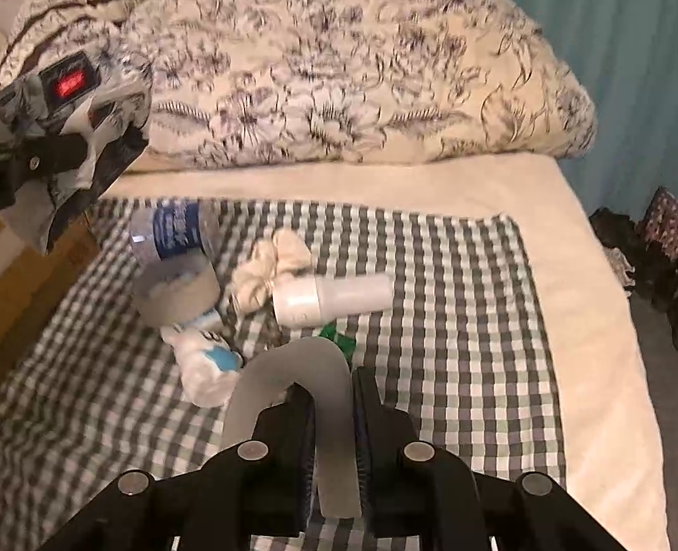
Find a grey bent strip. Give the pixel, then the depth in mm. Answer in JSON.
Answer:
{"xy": [297, 363], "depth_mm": 117}

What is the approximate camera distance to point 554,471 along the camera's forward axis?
0.223m

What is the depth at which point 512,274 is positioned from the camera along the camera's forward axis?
350 mm

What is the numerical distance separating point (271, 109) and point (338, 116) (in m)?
0.089

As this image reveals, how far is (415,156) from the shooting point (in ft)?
1.672

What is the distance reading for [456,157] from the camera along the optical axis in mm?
531

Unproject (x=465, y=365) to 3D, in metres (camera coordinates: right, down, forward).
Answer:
(0.101, 0.072, 0.295)

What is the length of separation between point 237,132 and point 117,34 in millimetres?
340

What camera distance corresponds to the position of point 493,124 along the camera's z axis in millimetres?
487

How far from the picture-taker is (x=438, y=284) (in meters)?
0.360

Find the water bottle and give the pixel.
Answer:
(174, 231)

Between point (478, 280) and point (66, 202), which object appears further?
point (478, 280)

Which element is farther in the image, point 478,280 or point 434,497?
point 478,280

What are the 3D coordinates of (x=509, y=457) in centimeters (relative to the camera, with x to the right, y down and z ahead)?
(12.2, 13.0, 23.8)

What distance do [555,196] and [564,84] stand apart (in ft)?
0.773

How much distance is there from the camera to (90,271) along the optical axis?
38.5 centimetres

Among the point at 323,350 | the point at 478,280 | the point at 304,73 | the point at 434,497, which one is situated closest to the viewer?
the point at 434,497

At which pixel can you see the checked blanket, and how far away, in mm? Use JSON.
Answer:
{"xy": [448, 332], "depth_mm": 319}

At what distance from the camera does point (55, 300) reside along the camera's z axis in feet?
1.112

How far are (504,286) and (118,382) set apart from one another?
14.17 inches
